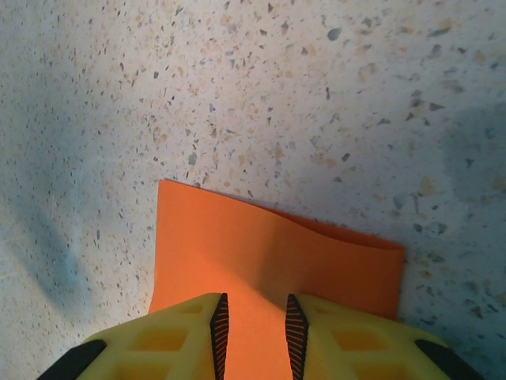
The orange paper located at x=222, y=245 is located 2.6 cm from the end effector's fingertips.
